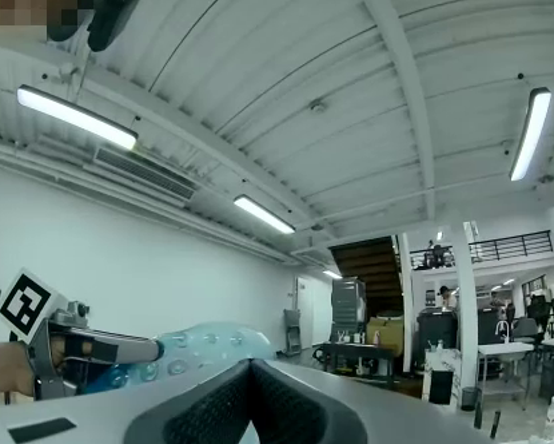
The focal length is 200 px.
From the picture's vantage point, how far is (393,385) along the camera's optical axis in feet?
6.953

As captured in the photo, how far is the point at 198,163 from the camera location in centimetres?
232.7

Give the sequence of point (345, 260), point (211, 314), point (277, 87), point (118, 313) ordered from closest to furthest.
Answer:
point (277, 87) < point (118, 313) < point (211, 314) < point (345, 260)

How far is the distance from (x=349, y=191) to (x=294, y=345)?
11.729 feet

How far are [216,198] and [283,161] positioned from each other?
125.5cm

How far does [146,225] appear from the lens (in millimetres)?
2668

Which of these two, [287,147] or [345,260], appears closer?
[287,147]

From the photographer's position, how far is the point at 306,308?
536.0cm

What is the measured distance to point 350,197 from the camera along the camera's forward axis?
9.376 ft

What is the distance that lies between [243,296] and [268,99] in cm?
331.7

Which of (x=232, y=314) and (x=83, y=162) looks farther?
(x=232, y=314)

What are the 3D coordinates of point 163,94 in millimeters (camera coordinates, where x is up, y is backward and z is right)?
(1149, -1502, -932)

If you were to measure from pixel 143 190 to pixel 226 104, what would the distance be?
150.4 cm

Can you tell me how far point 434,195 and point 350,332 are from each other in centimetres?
236.1

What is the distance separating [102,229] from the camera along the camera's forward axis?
84.41 inches

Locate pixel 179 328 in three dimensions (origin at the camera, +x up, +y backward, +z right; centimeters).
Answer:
(-158.7, -256.1, -148.9)

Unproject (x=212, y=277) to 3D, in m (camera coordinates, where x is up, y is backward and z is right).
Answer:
(-0.959, -3.329, -1.131)

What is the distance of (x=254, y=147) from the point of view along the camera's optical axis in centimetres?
214.0

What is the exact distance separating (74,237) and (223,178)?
210.3cm

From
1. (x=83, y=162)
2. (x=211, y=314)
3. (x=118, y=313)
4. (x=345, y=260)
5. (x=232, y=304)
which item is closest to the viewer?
(x=83, y=162)

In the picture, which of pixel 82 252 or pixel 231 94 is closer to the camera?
pixel 231 94

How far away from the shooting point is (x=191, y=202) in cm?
311.2

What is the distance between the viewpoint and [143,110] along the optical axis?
1.393 metres
